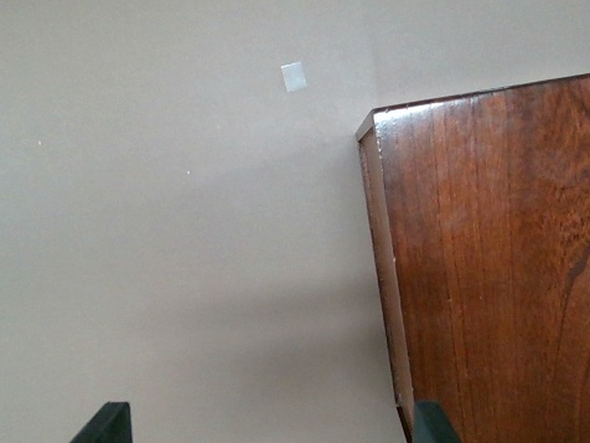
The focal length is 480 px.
less depth (the spot at column 481, row 228 vs the spot at column 5, row 302): The spot at column 481, row 228.
lens-to-spot at column 48, row 345 distance: 60.3 cm.
the spot at column 61, row 256 depth: 59.2 cm.
the spot at column 6, row 133 depth value: 58.1 cm.
spatial distance the spot at column 481, row 228 to the spot at column 143, row 333: 42.7 cm.
the spot at column 143, row 333 depth (from camera): 59.5 cm.
camera depth of the spot at column 42, row 386: 60.9 cm.
Euclidean the spot at column 61, row 256–the spot at column 48, row 345: 11.7 cm.
